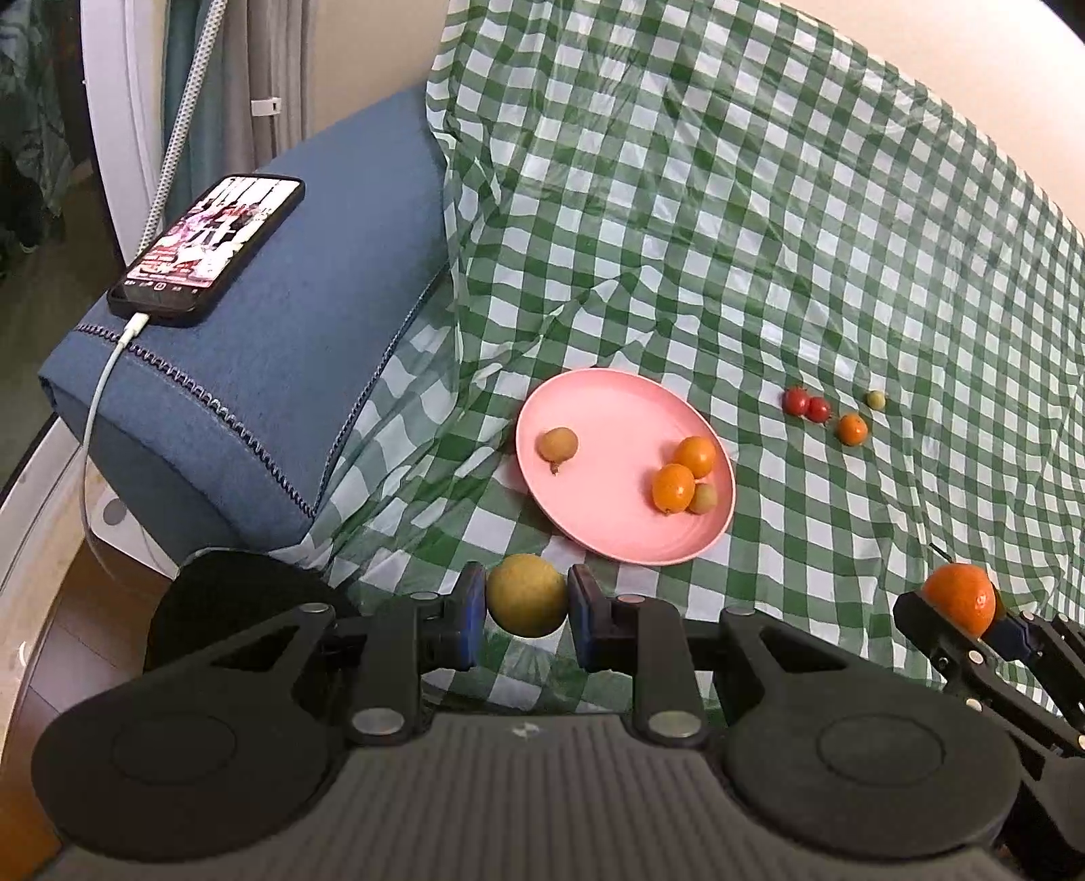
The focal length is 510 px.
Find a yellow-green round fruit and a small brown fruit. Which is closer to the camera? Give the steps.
Yellow-green round fruit: pixel (525, 595), depth ≈ 12.8 cm
Small brown fruit: pixel (559, 444), depth ≈ 41.0 cm
Comparison: 12.8 < 41.0
Closer to the camera: yellow-green round fruit
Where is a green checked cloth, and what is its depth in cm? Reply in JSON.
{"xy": [745, 236], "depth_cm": 59.6}
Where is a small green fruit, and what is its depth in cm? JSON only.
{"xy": [875, 399], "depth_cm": 57.0}
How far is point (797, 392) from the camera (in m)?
0.531
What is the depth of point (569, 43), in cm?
50.5
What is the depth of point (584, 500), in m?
0.406
